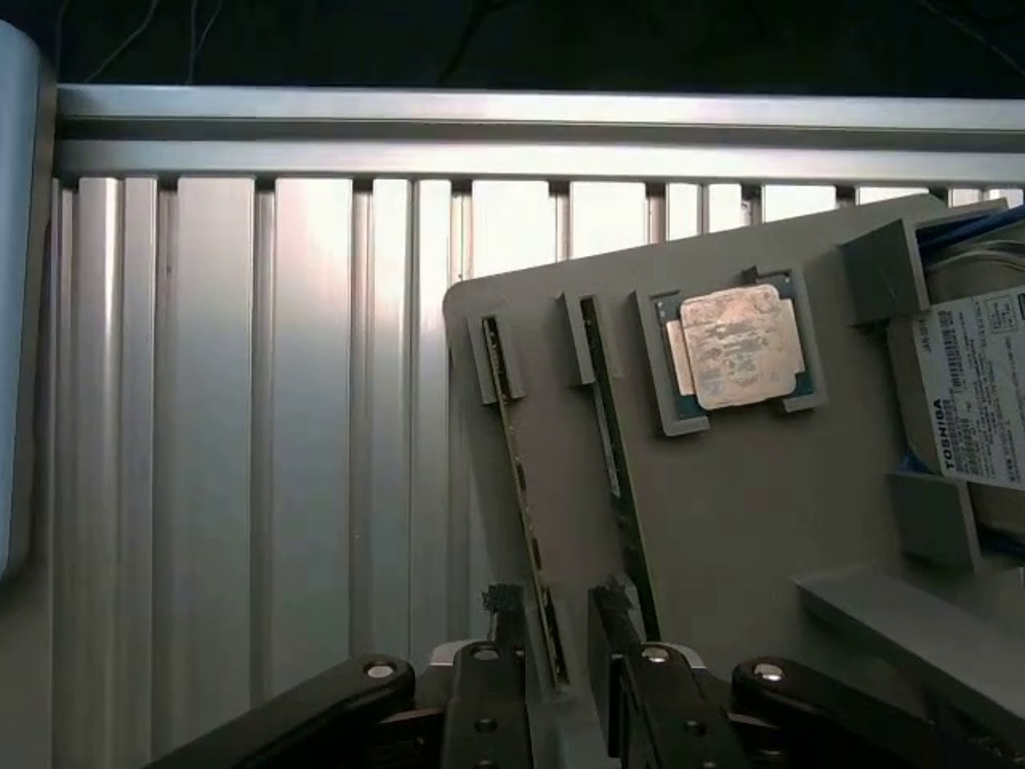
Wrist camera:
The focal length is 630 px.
(1) Depth estimate for the ram, please. (in inches) Return JSON.
Solution: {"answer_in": 9.6}
(2) Let me know whether the square silver processor exceeds 1 inch in width. Return JSON.
Solution: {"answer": true}
(3) depth check: the grey tray vs the white-labelled hard drive, which is farther
Return JSON.
Solution: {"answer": "grey tray"}
